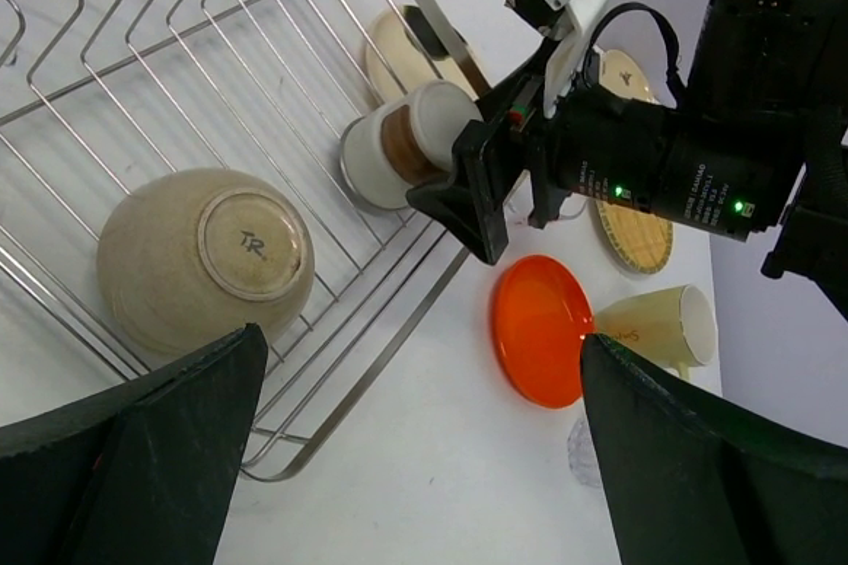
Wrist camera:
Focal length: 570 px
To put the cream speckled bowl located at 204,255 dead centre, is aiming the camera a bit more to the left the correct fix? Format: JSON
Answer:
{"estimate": "yes"}
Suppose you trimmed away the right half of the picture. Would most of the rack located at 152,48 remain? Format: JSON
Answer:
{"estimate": "yes"}
